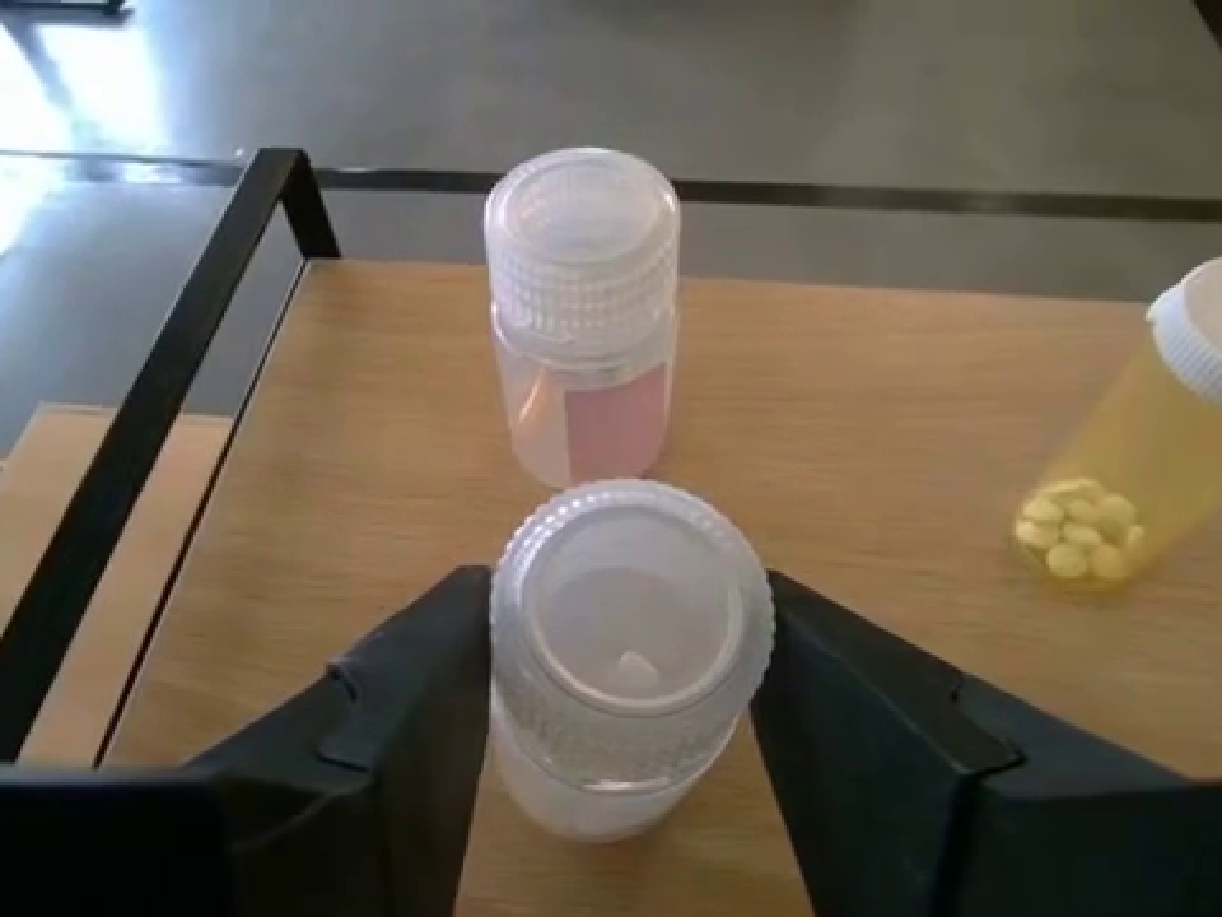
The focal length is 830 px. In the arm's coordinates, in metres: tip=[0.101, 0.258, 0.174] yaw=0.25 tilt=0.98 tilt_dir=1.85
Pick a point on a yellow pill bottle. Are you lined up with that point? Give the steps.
Yellow pill bottle: pixel (1174, 419)
Going straight down, the gripper lands at: (631, 609)
Offset right in the picture ≈ 0.079 m
Offset up in the picture ≈ 0.025 m
Picture right, in the arm's axes = (cos(yaw), sin(yaw)) = (cos(0.25), sin(0.25)) = (0.969, 0.247)
Picture up, in the arm's axes = (-sin(yaw), cos(yaw)) = (-0.247, 0.969)
Move = offset right × picture right + offset up × picture up = 0.079 × (0.969, 0.247) + 0.025 × (-0.247, 0.969) = (0.070, 0.044) m
Target = tip + move = (0.101, 0.258) + (0.070, 0.044) = (0.171, 0.302) m
Distance to move = √(0.070² + 0.044²) = 0.083 m
Lined up (within 0.02 m)? 0.083 ≥ 0.02, so no
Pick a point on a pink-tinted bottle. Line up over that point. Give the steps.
Pink-tinted bottle: pixel (584, 304)
Going straight down, the gripper lands at: (631, 609)
Offset right in the picture ≈ -0.006 m
Offset up in the picture ≈ 0.047 m
Picture right, in the arm's axes = (cos(yaw), sin(yaw)) = (cos(0.25), sin(0.25)) = (0.969, 0.247)
Picture up, in the arm's axes = (-sin(yaw), cos(yaw)) = (-0.247, 0.969)
Move = offset right × picture right + offset up × picture up = -0.006 × (0.969, 0.247) + 0.047 × (-0.247, 0.969) = (-0.017, 0.044) m
Target = tip + move = (0.101, 0.258) + (-0.017, 0.044) = (0.084, 0.302) m
Distance to move = √((-0.017)² + 0.044²) = 0.047 m
Lined up to begin with (within 0.02 m)? 0.047 ≥ 0.02, so no
